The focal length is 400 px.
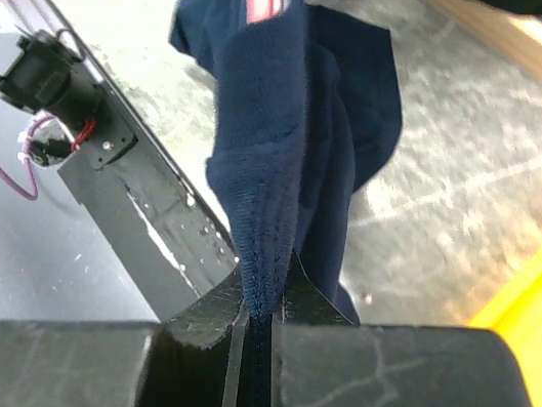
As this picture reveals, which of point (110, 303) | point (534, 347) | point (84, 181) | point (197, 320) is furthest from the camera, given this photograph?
point (84, 181)

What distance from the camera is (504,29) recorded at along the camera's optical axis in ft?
1.35

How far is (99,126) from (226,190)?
515mm

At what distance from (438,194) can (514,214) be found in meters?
0.08

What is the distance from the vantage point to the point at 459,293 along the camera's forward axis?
0.40 metres

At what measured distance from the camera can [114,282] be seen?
0.49 m

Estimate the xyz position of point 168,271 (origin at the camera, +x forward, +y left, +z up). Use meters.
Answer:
(0.481, 0.121, -0.080)

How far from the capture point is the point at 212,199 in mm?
494

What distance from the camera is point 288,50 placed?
0.322ft

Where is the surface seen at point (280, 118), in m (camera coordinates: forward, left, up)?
(0.096, -0.002, 0.020)

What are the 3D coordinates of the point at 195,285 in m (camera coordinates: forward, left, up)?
(0.470, 0.087, -0.095)

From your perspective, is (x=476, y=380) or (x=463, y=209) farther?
(x=463, y=209)

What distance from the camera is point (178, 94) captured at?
1.772 feet

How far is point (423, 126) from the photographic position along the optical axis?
0.45m

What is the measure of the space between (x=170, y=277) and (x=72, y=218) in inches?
6.47

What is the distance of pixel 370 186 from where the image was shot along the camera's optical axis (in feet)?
1.47

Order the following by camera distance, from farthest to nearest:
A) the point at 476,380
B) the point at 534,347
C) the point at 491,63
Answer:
the point at 491,63, the point at 534,347, the point at 476,380

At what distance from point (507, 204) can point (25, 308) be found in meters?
0.58

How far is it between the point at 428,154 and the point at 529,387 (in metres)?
0.25

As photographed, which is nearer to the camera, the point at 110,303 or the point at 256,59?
the point at 256,59

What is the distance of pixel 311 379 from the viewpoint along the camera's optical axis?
0.03 meters

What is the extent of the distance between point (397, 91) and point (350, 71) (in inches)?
2.33

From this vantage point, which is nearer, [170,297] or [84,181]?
[170,297]
